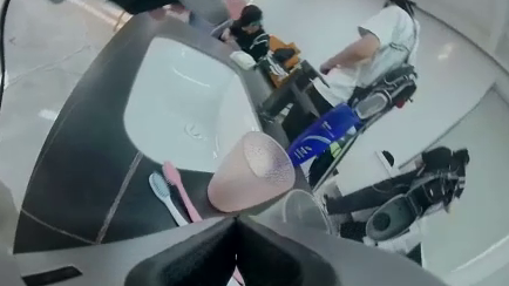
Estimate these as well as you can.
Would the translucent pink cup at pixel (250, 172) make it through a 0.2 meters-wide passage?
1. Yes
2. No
1
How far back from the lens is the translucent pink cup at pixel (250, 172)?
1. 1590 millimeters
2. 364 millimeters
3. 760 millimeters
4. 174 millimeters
4
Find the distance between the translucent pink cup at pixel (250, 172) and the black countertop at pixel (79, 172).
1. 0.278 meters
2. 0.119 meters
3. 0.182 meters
3
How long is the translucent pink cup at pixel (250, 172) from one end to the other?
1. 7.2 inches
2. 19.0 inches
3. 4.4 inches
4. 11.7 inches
3
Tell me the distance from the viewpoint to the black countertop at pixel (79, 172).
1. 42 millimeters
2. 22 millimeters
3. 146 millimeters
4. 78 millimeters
3
